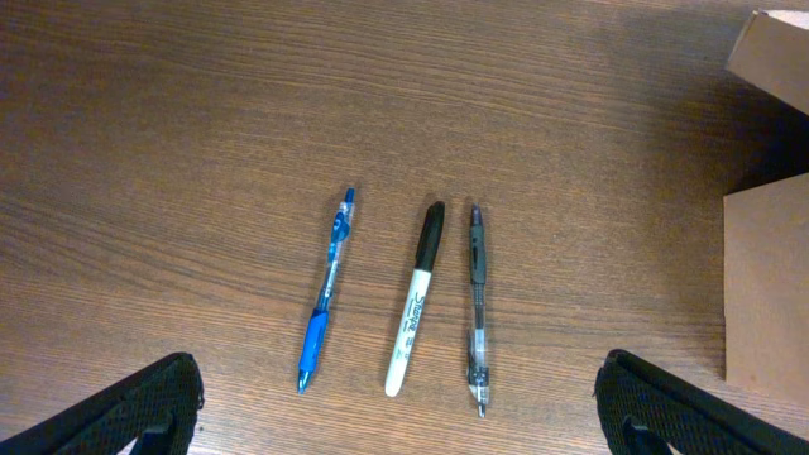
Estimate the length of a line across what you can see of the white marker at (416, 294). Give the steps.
Physical size ≈ 13.6 cm
Opposite edges: (392, 396), (439, 201)
Size in pixels = √((439 − 392)² + (396 − 201)²) = 201 px
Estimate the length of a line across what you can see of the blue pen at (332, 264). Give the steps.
Physical size ≈ 14.3 cm
Opposite edges: (301, 392), (351, 188)
Size in pixels = √((351 − 301)² + (392 − 188)²) = 210 px
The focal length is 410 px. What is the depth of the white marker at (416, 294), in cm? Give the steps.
Distance from the camera = focal length × physical size ÷ size in pixels = 410 × 13.6 ÷ 201 = 27.7 cm
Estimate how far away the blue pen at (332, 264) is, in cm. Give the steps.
Distance from the camera = focal length × physical size ÷ size in pixels = 410 × 14.3 ÷ 210 = 27.9 cm
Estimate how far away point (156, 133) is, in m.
0.308
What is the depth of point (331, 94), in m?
0.313
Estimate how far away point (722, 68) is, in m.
0.317
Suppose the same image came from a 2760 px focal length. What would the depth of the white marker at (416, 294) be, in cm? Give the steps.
Distance from the camera = focal length × physical size ÷ size in pixels = 2760 × 13.6 ÷ 201 = 186.7 cm
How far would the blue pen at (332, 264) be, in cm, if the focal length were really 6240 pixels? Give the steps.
Distance from the camera = focal length × physical size ÷ size in pixels = 6240 × 14.3 ÷ 210 = 424.9 cm
